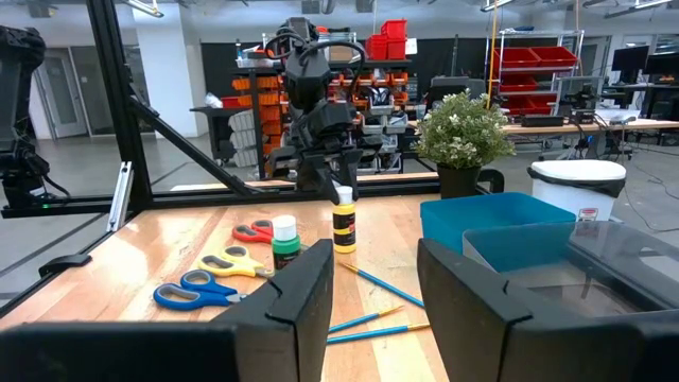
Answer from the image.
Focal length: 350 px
Which side of the image, right or left, is farther from the yellow plastic-handled scissors at x=234, y=263?
A: left B: right
B
A tool is carried from the bottle at x=345, y=208 straight over to the yellow plastic-handled scissors at x=234, y=263. Does it head right or left in the picture?
A: left B: right
A
